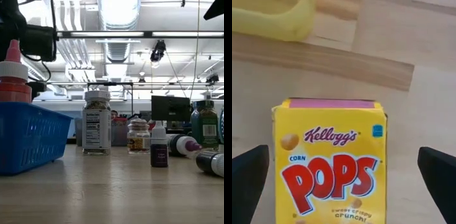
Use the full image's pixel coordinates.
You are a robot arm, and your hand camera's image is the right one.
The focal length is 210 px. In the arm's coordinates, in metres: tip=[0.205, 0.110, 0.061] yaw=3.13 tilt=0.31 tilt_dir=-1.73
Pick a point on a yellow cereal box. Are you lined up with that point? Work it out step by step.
Yellow cereal box: pixel (329, 174)
Spot straight below the gripper: (339, 146)
Offset right in the picture ≈ -0.007 m
Offset up in the picture ≈ -0.018 m
Picture right, in the arm's axes = (cos(yaw), sin(yaw)) = (cos(3.13), sin(3.13)) = (-1.000, 0.012)
Picture up, in the arm's axes = (-sin(yaw), cos(yaw)) = (-0.012, -1.000)
Move = offset right × picture right + offset up × picture up = -0.007 × (-1.000, 0.012) + (-0.018) × (-0.012, -1.000) = (0.007, 0.018) m
Goal = tip + move = (0.205, 0.110) + (0.007, 0.018) = (0.212, 0.128) m
Distance to move = √(0.007² + 0.018²) = 0.019 m
Lined up (within 0.02 m)? 0.019 < 0.02, so yes
